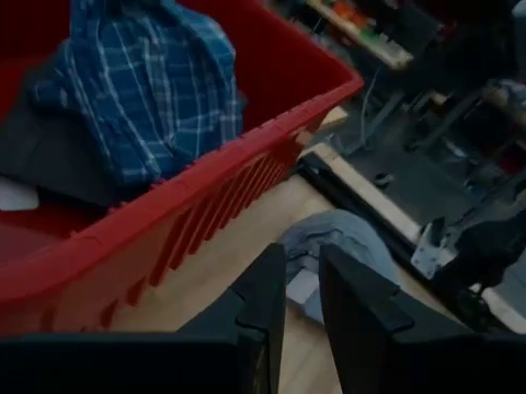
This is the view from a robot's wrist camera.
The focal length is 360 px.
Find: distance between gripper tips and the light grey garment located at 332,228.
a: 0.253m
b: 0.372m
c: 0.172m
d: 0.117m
b
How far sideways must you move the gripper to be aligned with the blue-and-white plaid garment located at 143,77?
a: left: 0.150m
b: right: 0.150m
a
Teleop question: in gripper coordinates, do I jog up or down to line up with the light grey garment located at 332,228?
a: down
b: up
a
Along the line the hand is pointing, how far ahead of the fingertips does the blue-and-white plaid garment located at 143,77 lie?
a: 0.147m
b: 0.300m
b
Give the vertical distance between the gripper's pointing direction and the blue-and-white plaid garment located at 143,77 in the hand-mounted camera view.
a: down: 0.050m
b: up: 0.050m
b
